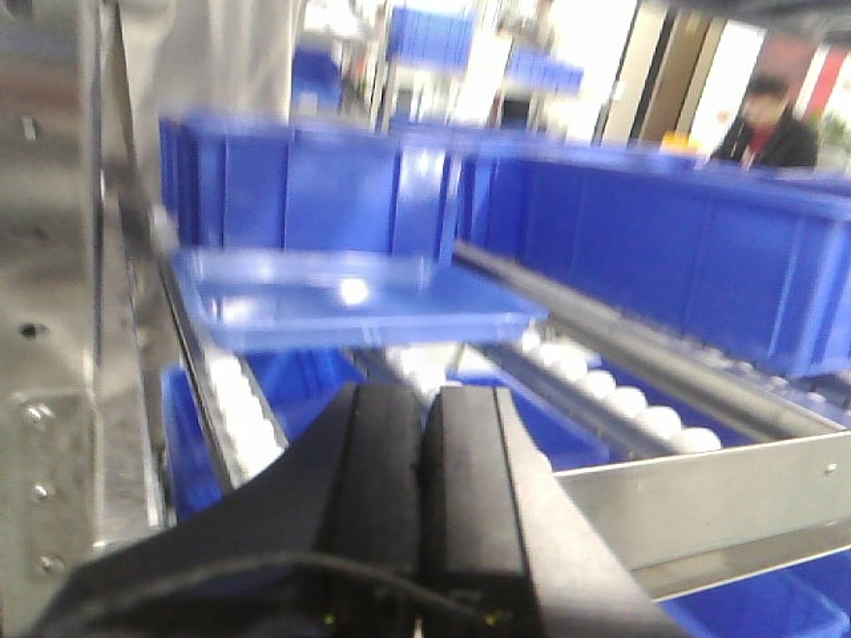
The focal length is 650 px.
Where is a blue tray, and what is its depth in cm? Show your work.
Position in the image: (261, 299)
Edges: (185, 299), (538, 306)
Apparent span = √((538 - 185)² + (306 - 299)²) = 353 px
True span ≈ 33.3 cm
Depth = focal length · true span / apparent span = 650 · 33.3 / 353 = 61.3 cm
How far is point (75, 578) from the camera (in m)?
0.06
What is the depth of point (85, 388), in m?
0.33
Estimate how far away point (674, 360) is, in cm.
59.5
